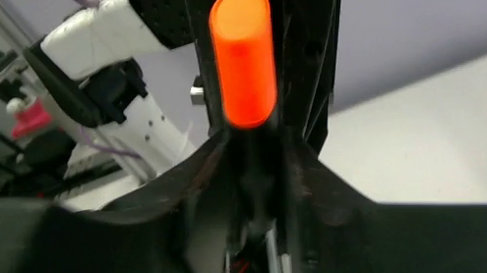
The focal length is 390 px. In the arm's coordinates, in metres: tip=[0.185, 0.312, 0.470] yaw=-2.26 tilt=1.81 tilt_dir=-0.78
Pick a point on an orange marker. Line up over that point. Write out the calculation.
Orange marker: at (241, 12)
Spot straight below the gripper: below the picture
Offset right in the picture ≈ 0.019 m
Offset up in the picture ≈ -0.013 m, after correcting for the viewing angle (in raw pixels, the point is above the landing spot)
Picture right, in the arm's axes = (cos(yaw), sin(yaw)) = (cos(-2.26), sin(-2.26)) = (-0.636, -0.772)
Picture up, in the arm's axes = (-sin(yaw), cos(yaw)) = (0.772, -0.636)
Move = offset right × picture right + offset up × picture up = 0.019 × (-0.636, -0.772) + (-0.013) × (0.772, -0.636) = (-0.022, -0.006) m
Goal = tip + move = (0.185, 0.312) + (-0.022, -0.006) = (0.163, 0.306) m
Distance to move = √((-0.022)² + (-0.006)²) = 0.023 m
Lined up already (within 0.02 m)? 0.023 ≥ 0.02, so no
